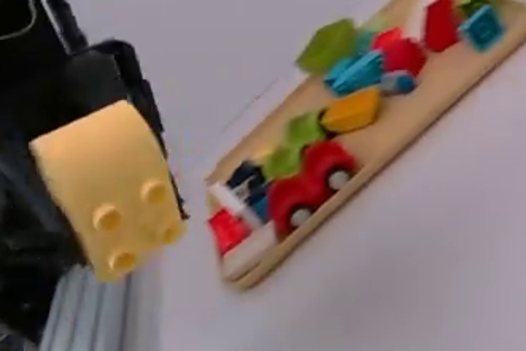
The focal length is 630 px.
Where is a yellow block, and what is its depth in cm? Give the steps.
Location: (104, 169)
Endpoints: (81, 118), (144, 258)
Size in the image = sqrt((144 - 81)**2 + (258 - 118)**2) = 154 px
Real size ~ 4.8 cm
Distance from the camera = focal length * real size / size in the image = 630 * 4.8 / 154 = 19.6 cm
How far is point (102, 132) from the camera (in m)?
0.190
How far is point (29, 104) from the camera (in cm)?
23.5
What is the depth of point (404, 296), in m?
0.429
